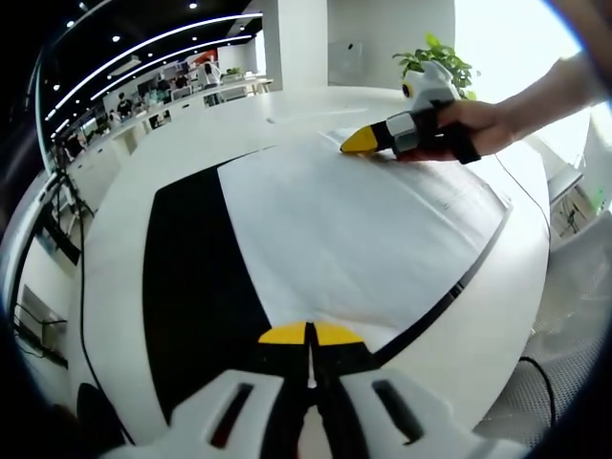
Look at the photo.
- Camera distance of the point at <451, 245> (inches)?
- The depth is 6.0 inches.
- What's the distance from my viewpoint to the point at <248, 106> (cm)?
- Looks like 61.2 centimetres.
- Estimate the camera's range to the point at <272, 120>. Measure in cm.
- It's 43.1 centimetres away.
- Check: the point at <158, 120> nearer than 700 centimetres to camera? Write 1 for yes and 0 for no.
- 1
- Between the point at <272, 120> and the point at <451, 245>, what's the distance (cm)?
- ~45.1 centimetres
